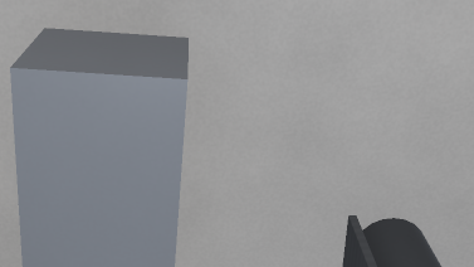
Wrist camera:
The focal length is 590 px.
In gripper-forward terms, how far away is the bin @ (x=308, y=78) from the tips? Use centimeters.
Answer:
Approximately 2.1 centimeters
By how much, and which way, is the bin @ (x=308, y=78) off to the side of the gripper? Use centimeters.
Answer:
Right by 3.0 centimeters
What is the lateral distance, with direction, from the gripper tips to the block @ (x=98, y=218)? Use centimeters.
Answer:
Left by 1.0 centimeters
